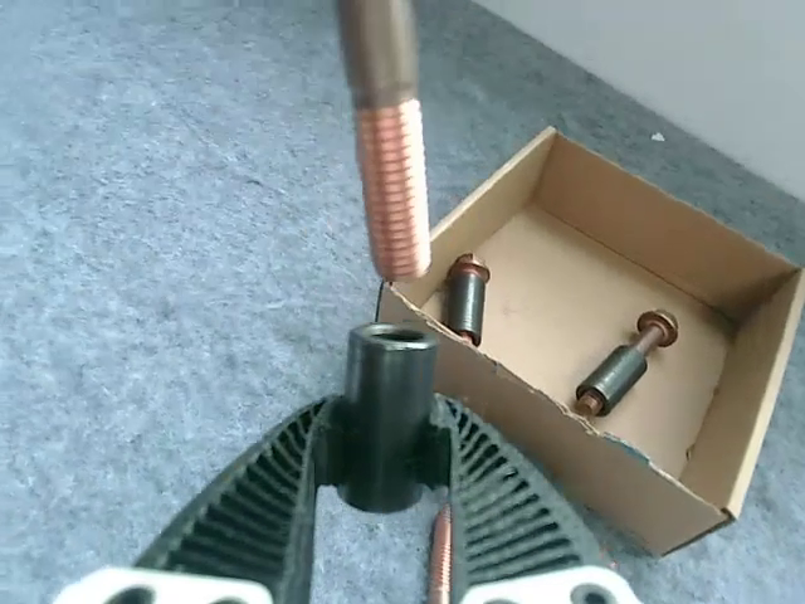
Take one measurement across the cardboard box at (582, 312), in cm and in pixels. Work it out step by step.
Actual size ≈ 15.1 cm
Endpoints: (445, 219), (763, 436)
Size in pixels = √((763 − 445)² + (436 − 219)²) = 385 px
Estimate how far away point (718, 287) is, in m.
0.310
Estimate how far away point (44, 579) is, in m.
0.189
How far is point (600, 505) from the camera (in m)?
0.233
